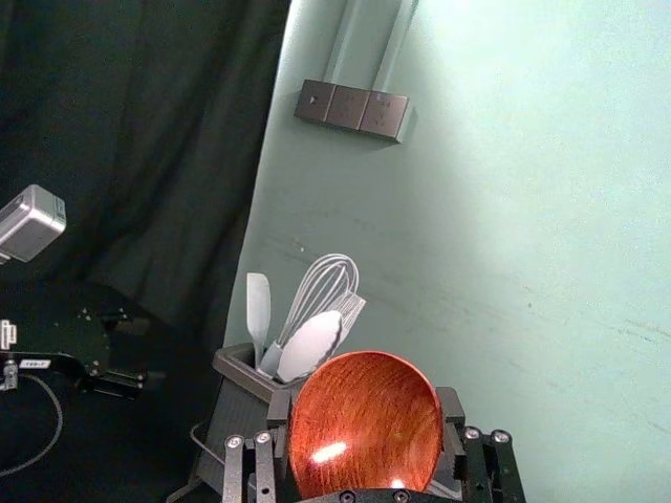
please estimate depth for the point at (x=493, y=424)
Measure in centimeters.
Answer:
77.8 cm.
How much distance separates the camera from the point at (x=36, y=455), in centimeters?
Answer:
39.0 cm.
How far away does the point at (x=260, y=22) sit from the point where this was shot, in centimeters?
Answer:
91.8 cm.
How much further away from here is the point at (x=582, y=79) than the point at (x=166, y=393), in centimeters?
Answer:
17.2 cm.
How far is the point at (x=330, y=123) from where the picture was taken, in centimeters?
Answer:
91.5 cm.
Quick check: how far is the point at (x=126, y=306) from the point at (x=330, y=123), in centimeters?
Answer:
57.1 cm.
